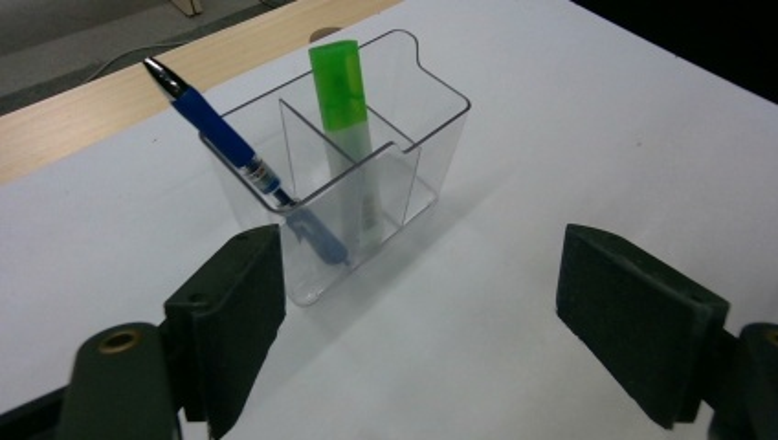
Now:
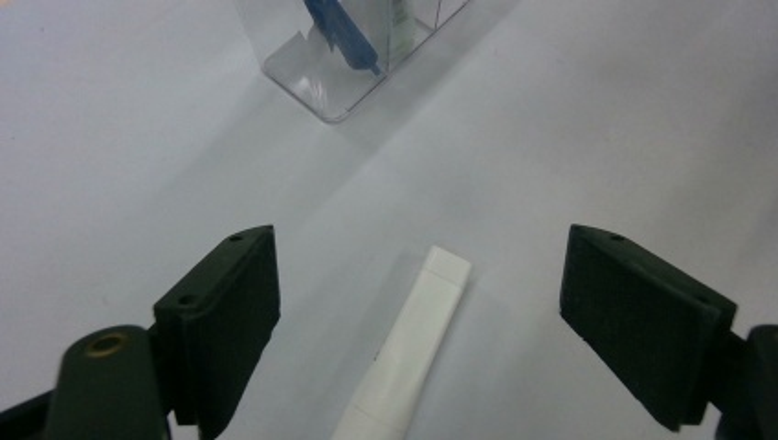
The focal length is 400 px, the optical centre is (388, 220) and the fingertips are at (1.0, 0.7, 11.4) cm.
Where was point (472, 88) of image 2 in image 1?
[429, 283]
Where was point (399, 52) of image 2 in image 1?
[367, 248]
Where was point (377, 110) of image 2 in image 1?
[344, 297]
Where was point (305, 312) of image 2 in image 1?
out of view
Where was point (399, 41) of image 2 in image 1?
[368, 241]
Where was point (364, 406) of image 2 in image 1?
out of view
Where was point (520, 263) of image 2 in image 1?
out of view
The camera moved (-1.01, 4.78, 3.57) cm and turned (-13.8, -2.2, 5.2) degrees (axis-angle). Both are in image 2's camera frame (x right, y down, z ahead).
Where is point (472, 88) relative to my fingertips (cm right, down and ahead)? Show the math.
Same point in image 1: (429, 283)
Lens distortion: small
With the camera's turn undone = (429, 283) rotated by (13.8, 2.2, -5.2) degrees = (445, 182)
Shift in y = 182 - 88 = 94 px
Pixels from centre = 182 - 220 = -38 px
Depth = (focal length * move down - pixels from centre * move ahead) / shift = (400 * 4.78 - (-38) * 3.57) / 94 = (1912 - (-135.66)) / 94 = 2047.66 / 94 = 21.8 cm
Right of the camera = (x - centre x) * depth / focal length = (472 - 388) * 21.8 / 400 = 4.6 cm
Down from the camera = (y - centre y) * depth / focal length = (88 - 220) * 21.8 / 400 = -7.2 cm
Offset = (right, down, depth) - fingertips = (4.6, -7.2, 21.8) - (1.0, 0.7, 11.4) = (3.6, -7.9, 10.4) cm
If I closed now, would that point be between the fingertips? no
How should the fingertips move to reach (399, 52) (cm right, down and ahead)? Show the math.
Same point in image 1: (367, 248)
Lens distortion: small
With the camera's turn undone = (367, 248) rotated by (13.8, 2.2, -5.2) degrees = (381, 152)
Shift in y = 152 - 52 = 100 px
Pixels from centre = 152 - 220 = -68 px
Depth = (focal length * move down - pixels from centre * move ahead) / shift = (400 * 4.78 - (-68) * 3.57) / 100 = (1912 - (-242.76)) / 100 = 2154.76 / 100 = 21.5 cm
Right of the camera = (x - centre x) * depth / focal length = (399 - 388) * 21.5 / 400 = 0.6 cm
Down from the camera = (y - centre y) * depth / focal length = (52 - 220) * 21.5 / 400 = -9.0 cm
Offset = (right, down, depth) - fingertips = (0.6, -9.0, 21.5) - (1.0, 0.7, 11.4) = (-0.4, -9.7, 10.1) cm
If I closed now, would that point be between the fingertips? no
